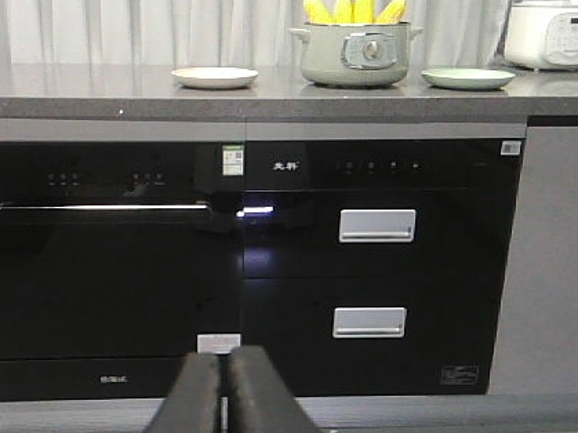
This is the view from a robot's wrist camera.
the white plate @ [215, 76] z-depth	1.6 m.
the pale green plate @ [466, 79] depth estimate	1.5 m.
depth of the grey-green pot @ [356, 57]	1.5 m.
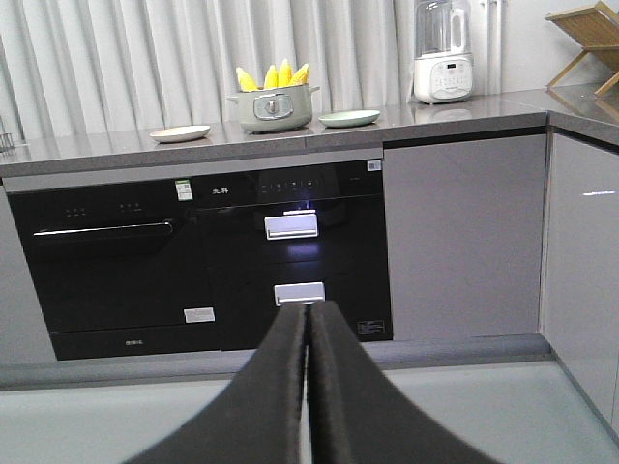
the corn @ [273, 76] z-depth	1.6 m.
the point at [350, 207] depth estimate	1.5 m.
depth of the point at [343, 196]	1.5 m.
